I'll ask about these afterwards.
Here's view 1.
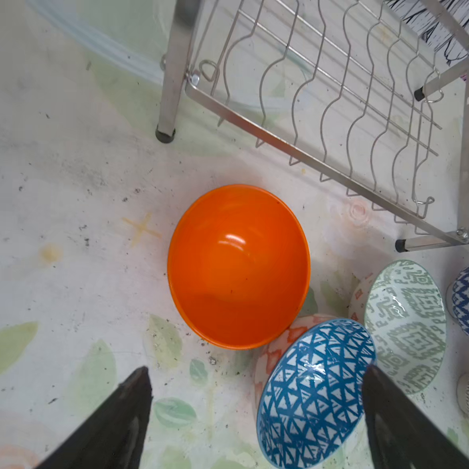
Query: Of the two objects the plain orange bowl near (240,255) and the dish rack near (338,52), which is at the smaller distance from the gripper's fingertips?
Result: plain orange bowl
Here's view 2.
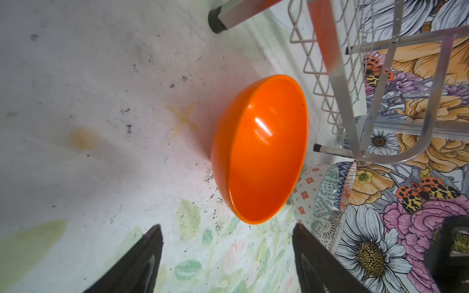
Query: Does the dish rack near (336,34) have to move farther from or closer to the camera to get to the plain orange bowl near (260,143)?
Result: farther
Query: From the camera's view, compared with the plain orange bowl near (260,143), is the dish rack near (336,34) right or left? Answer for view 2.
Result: right
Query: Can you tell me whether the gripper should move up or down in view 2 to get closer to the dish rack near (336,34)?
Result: up
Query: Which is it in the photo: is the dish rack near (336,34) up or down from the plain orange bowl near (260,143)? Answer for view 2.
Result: up
